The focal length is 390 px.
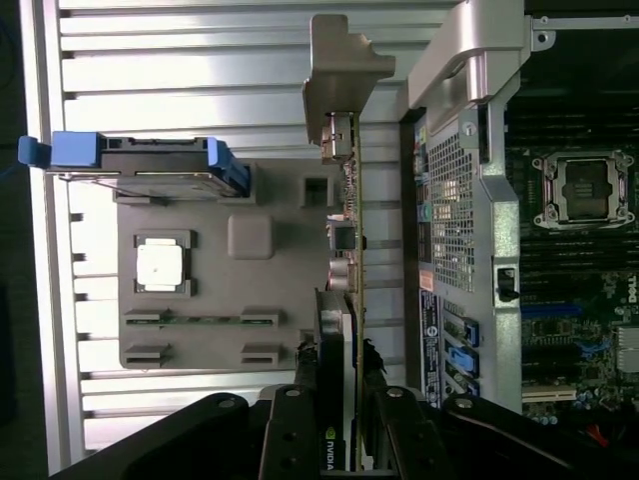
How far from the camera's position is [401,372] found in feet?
1.313

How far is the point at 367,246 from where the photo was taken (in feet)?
1.337

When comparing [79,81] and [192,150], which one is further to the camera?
[79,81]

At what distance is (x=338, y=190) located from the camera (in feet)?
1.258

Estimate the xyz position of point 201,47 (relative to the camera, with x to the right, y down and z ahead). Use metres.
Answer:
(-0.117, -0.196, 0.389)

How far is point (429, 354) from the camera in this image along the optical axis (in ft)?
1.265

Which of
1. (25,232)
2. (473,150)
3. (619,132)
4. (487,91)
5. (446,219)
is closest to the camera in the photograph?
(487,91)

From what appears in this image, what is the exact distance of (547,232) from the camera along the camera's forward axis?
0.383 metres

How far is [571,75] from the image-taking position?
12.81 inches

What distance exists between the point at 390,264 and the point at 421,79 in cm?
17.7

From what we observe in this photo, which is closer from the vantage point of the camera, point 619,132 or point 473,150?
point 473,150

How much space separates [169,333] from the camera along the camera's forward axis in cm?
38.8

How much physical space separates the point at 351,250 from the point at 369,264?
25.7cm

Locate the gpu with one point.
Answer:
(348, 201)

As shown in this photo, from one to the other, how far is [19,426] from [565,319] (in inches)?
65.87

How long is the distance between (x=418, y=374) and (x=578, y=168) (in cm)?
25.6

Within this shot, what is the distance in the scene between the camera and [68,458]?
1.317 ft

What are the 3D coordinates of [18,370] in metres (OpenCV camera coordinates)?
(-1.036, 0.434, 1.341)
